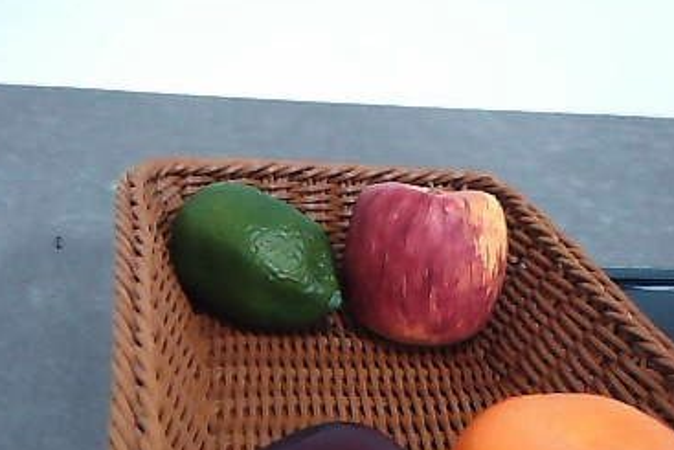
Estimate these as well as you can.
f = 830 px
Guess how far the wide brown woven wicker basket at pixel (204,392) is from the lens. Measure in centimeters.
33.0 centimeters.
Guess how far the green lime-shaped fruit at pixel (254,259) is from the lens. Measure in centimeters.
34.8 centimeters.
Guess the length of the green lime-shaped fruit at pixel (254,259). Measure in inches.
3.2 inches.
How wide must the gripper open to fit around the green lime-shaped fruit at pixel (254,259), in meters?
0.055 meters.
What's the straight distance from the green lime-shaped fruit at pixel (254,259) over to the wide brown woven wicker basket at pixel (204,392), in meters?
0.060 meters.
